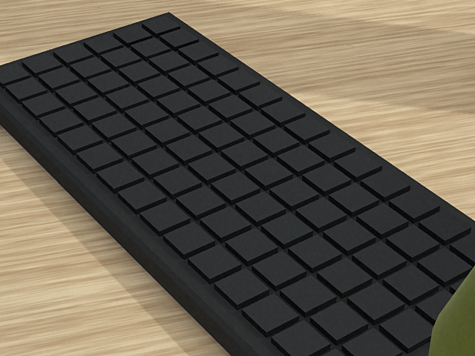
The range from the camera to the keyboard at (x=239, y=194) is 480 millimetres.
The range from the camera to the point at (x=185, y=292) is 434 millimetres.
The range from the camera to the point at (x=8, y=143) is 543 millimetres.
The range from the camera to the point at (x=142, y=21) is 622 millimetres.
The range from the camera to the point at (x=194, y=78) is 563 millimetres.
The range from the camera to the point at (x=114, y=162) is 502 millimetres.
